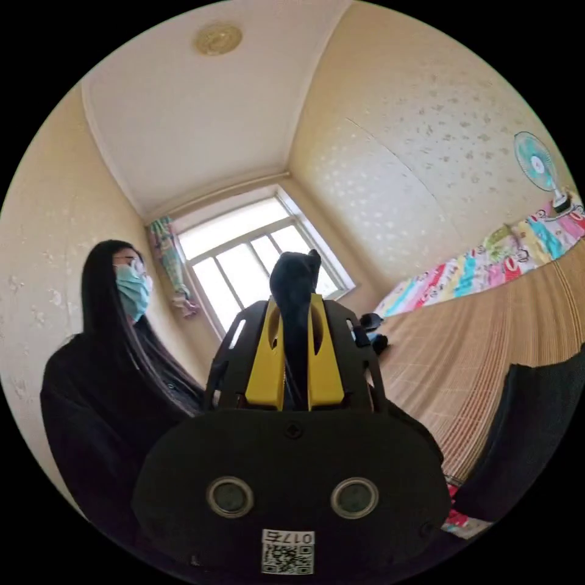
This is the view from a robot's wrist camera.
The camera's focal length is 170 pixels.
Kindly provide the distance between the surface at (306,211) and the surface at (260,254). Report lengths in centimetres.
97.3 cm
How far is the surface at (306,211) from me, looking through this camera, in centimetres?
242.0 cm
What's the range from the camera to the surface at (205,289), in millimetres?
2077 mm
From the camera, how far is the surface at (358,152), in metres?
1.414 m
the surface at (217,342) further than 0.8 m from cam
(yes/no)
yes
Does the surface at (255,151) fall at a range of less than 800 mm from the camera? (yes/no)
no
